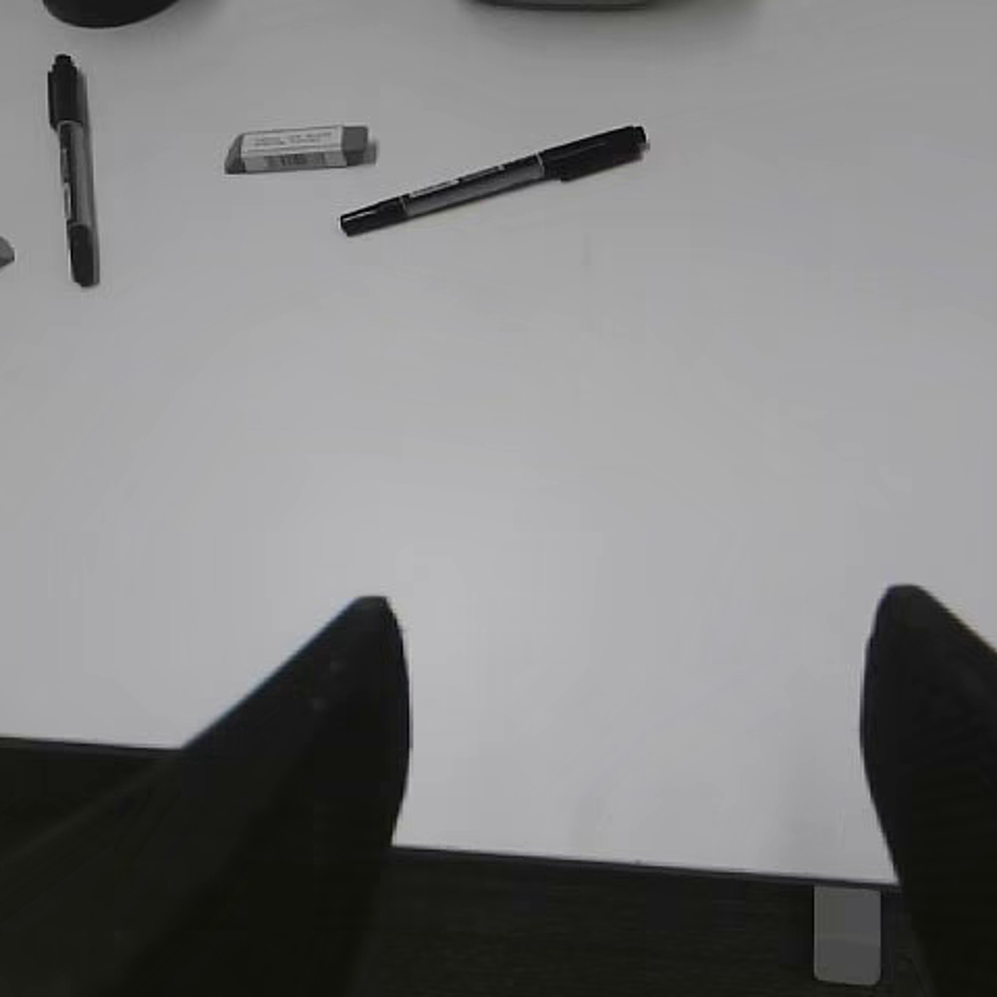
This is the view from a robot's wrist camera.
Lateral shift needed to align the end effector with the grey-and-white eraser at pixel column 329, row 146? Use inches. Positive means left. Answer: 5.1
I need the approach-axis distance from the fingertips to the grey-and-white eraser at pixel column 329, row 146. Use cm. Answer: 37.0
